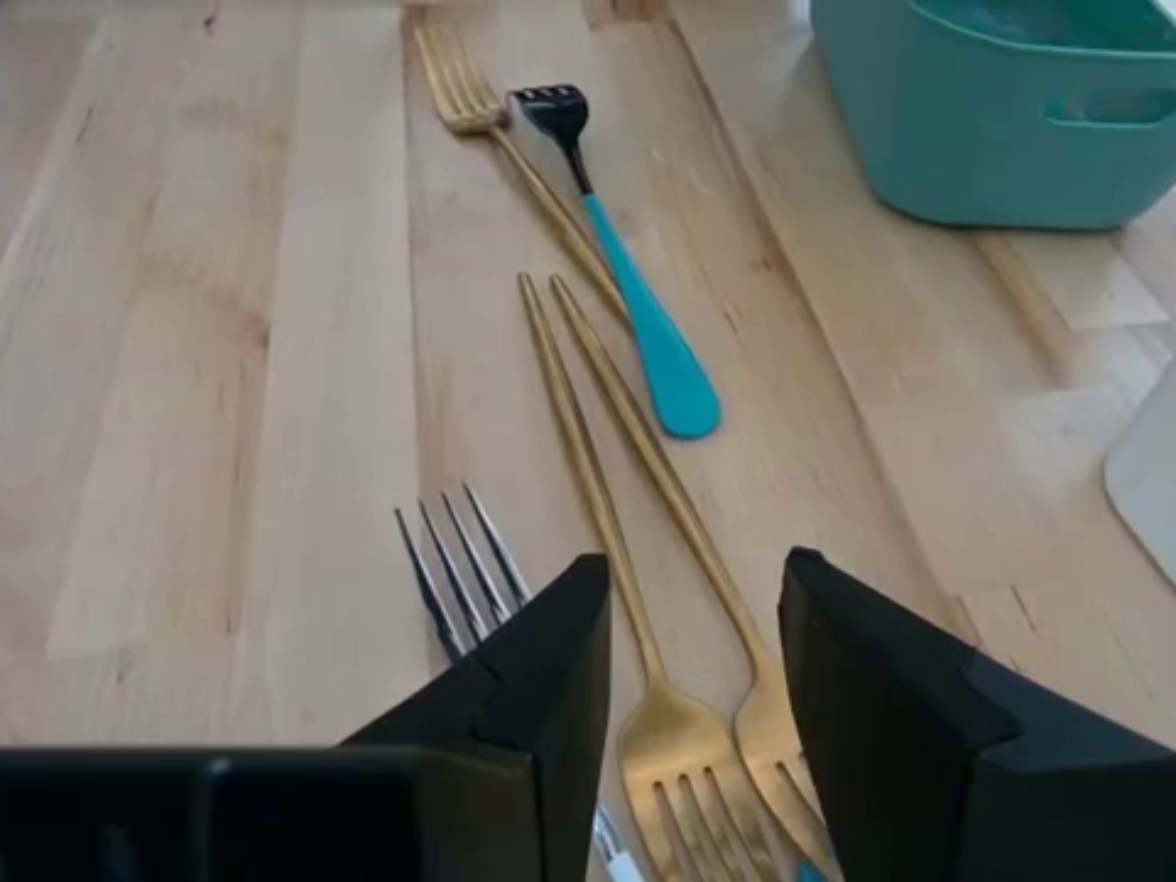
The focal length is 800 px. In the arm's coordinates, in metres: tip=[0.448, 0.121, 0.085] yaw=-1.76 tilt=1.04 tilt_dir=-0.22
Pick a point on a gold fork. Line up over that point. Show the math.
Gold fork: at (674, 743)
Where the gripper would land: (659, 779)
Error right in the image: about 0.003 m
Error up in the image: about 0.009 m
Image right, in the arm's axes = (cos(yaw), sin(yaw)) = (cos(-1.76), sin(-1.76)) = (-0.188, -0.982)
Image up, in the arm's axes = (-sin(yaw), cos(yaw)) = (0.982, -0.188)
Move = error right * image right + error up * image up = 0.003 * (-0.188, -0.982) + 0.009 * (0.982, -0.188) = (0.008, -0.005) m
New position = tip + move = (0.448, 0.121) + (0.008, -0.005) = (0.456, 0.116) m
Length of the move = sqrt(0.008^2 + (-0.005)^2) = 0.009 m
Lined up before moving (within 0.02 m)? 0.009 < 0.02, so yes
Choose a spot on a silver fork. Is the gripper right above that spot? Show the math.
Silver fork: at (442, 628)
Where the gripper would land: (659, 779)
Error right in the image: about -0.055 m
Error up in the image: about 0.036 m
Image right, in the arm's axes = (cos(yaw), sin(yaw)) = (cos(-1.76), sin(-1.76)) = (-0.188, -0.982)
Image up, in the arm's axes = (-sin(yaw), cos(yaw)) = (0.982, -0.188)
Move = error right * image right + error up * image up = -0.055 * (-0.188, -0.982) + 0.036 * (0.982, -0.188) = (0.046, 0.047) m
New position = tip + move = (0.448, 0.121) + (0.046, 0.047) = (0.494, 0.168) m
Length of the move = sqrt(0.046^2 + 0.047^2) = 0.066 m
Lined up (within 0.02 m)? 0.066 >= 0.02, so no
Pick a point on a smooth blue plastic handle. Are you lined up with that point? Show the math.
Smooth blue plastic handle: at (687, 400)
Where the gripper would land: (659, 779)
Error right in the image: about 0.011 m
Error up in the image: about 0.113 m
Image right, in the arm's axes = (cos(yaw), sin(yaw)) = (cos(-1.76), sin(-1.76)) = (-0.188, -0.982)
Image up, in the arm's axes = (-sin(yaw), cos(yaw)) = (0.982, -0.188)
Move = error right * image right + error up * image up = 0.011 * (-0.188, -0.982) + 0.113 * (0.982, -0.188) = (0.109, -0.032) m
New position = tip + move = (0.448, 0.121) + (0.109, -0.032) = (0.557, 0.089) m
Length of the move = sqrt(0.109^2 + (-0.032)^2) = 0.114 m
Lined up (within 0.02 m)? 0.114 >= 0.02, so no
